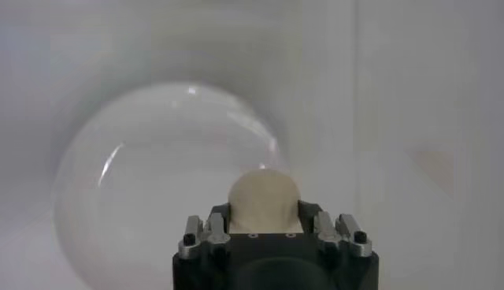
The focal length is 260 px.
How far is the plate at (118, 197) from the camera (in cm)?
33.4
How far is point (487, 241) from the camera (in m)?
0.645
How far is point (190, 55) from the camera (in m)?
0.373
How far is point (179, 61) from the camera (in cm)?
36.8
